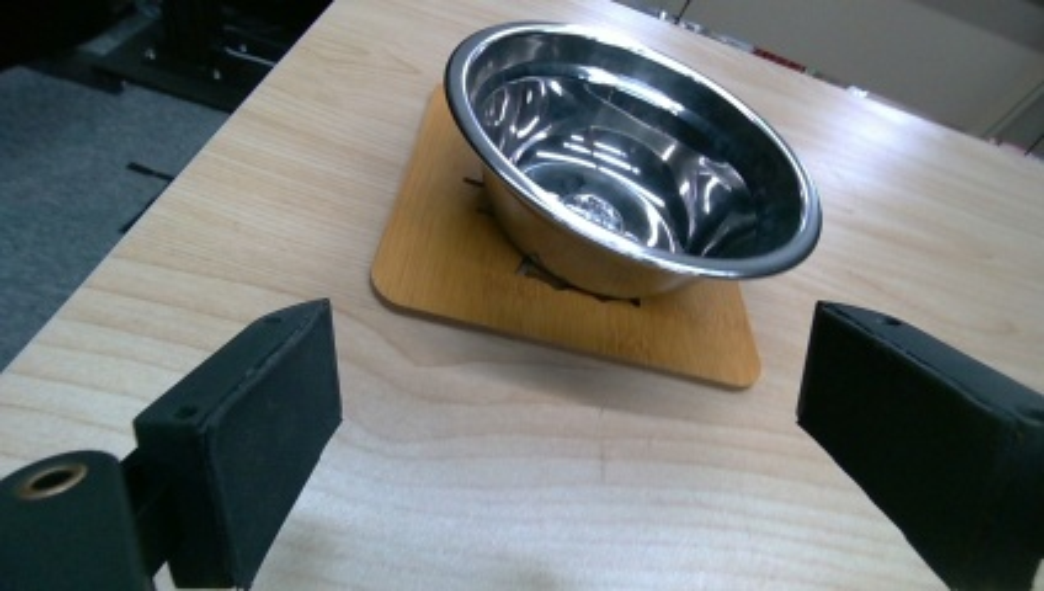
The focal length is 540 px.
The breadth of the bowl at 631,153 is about 11.9 cm.
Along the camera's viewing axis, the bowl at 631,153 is 23.7 cm out.
